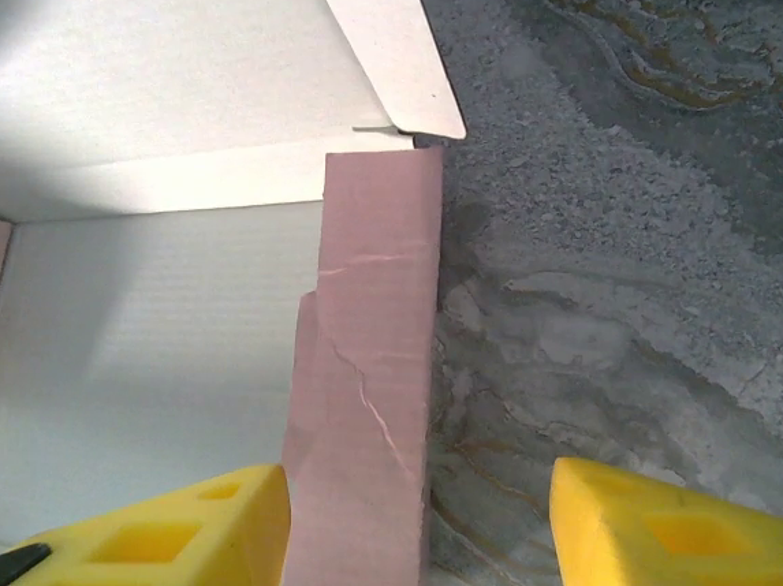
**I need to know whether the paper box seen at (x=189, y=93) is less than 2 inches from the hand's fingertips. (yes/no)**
no

